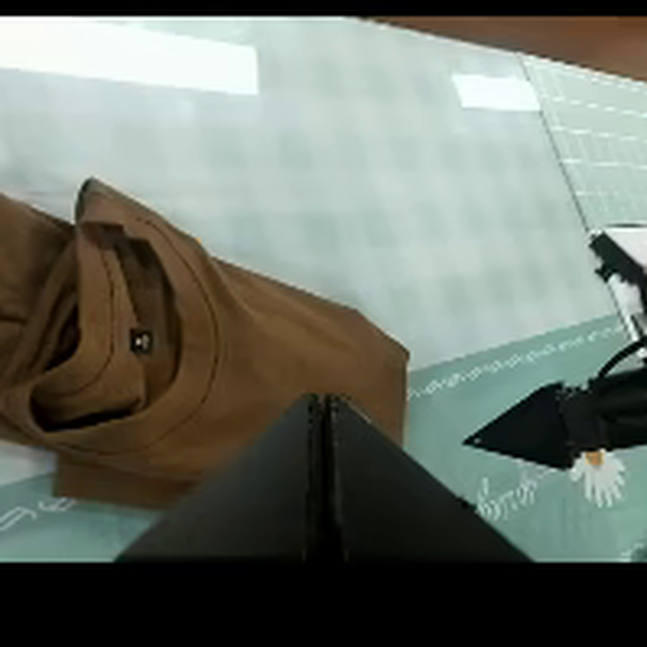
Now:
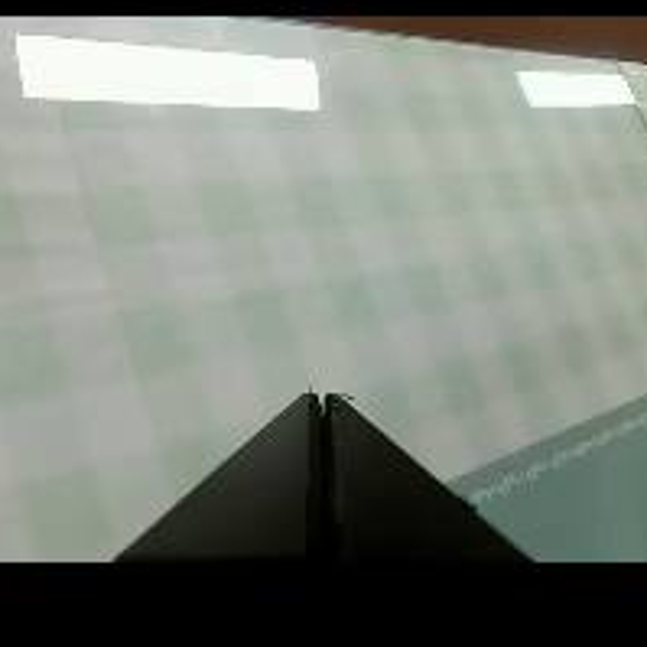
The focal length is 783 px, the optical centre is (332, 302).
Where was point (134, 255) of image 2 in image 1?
[49, 178]
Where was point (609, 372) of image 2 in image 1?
[488, 324]
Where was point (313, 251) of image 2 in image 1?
[218, 192]
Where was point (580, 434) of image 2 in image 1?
[457, 374]
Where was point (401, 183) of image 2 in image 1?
[304, 140]
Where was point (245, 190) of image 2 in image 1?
[156, 131]
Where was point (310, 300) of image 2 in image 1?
[212, 234]
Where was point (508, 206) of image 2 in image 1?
[404, 170]
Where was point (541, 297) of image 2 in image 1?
[429, 253]
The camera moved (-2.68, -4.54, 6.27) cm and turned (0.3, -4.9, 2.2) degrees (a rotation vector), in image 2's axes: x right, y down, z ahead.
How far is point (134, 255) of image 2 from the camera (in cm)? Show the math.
In image 1: (49, 178)
Lens distortion: small
Without the rotation = (49, 178) rotated by (-0.3, 4.9, -2.2) degrees = (118, 195)
Disparity in y = 195 - 255 = -60 px
Pixels from centre = 195 - 302 = -107 px
Depth = (focal length * move down - pixels from centre * move ahead) / disparity = (783 * (-4.54) - (-107) * 6.27) / (-60) = (-3554.82 - (-670.89)) / (-60) = -2883.93 / (-60) = 48.1 cm
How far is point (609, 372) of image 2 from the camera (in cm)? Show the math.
In image 1: (488, 324)
Lens distortion: small
Without the rotation = (488, 324) rotated by (-0.3, 4.9, -2.2) degrees = (560, 321)
Disparity in y = 321 - 372 = -51 px
Pixels from centre = 321 - 302 = 19 px
Depth = (focal length * move down - pixels from centre * move ahead) / disparity = (783 * (-4.54) - 19 * 6.27) / (-51) = (-3554.82 - 119.13) / (-51) = -3673.95 / (-51) = 72.0 cm
